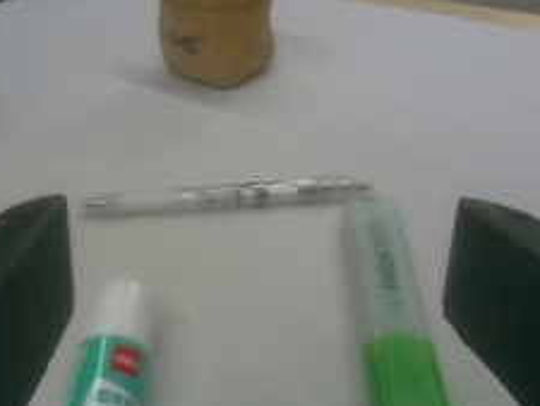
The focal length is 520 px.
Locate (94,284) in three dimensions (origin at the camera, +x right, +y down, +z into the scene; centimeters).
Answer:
(-7.8, 3.6, 22.5)

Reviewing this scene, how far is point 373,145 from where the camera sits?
1.010 ft

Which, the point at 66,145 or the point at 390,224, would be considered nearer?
the point at 390,224

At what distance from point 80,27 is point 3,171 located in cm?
22.7

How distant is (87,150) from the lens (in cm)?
30.8

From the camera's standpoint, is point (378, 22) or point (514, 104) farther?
point (378, 22)

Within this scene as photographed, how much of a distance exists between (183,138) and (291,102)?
7.9 centimetres

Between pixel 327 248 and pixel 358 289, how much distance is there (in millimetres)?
34

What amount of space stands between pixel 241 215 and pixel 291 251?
35 mm

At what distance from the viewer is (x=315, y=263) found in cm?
23.6

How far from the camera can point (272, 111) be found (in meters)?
0.34

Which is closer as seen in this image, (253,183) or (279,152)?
(253,183)

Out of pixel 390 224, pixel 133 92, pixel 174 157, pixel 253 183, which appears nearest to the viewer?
pixel 390 224

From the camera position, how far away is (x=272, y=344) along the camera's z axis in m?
0.20

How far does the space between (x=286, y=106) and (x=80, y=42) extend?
216 millimetres

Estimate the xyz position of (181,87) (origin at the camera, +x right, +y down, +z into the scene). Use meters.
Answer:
(-0.064, -0.083, 0.368)

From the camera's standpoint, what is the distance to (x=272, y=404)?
183mm

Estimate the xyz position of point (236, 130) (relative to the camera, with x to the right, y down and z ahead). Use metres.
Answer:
(-0.022, -0.045, 0.323)

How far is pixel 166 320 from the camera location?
210mm

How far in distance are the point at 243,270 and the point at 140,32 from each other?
12.07 inches

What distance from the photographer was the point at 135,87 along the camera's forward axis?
370mm

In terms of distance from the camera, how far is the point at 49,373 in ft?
0.62

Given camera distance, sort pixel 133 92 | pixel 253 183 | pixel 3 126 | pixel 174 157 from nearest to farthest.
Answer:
pixel 253 183 → pixel 174 157 → pixel 3 126 → pixel 133 92
